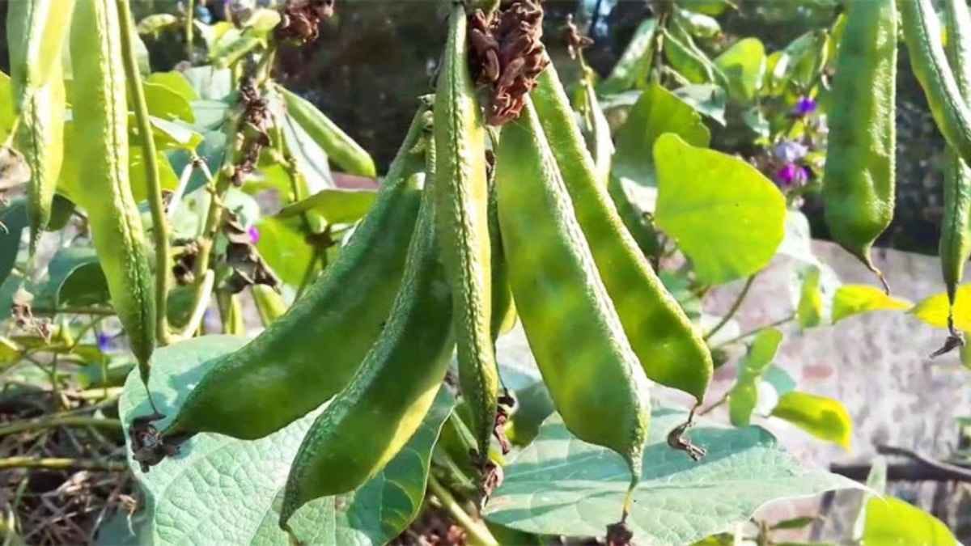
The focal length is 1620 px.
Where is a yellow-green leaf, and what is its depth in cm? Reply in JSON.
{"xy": [863, 301], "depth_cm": 59.8}
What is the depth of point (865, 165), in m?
0.373
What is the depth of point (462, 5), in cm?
34.0
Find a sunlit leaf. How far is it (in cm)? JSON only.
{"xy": [718, 210], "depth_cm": 52.3}
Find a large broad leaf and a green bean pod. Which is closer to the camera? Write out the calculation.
Large broad leaf: at (663, 489), depth: about 42.8 cm
Green bean pod: at (566, 298), depth: about 33.5 cm
Comparison: 33.5 < 42.8
Answer: green bean pod
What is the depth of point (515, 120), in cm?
34.1
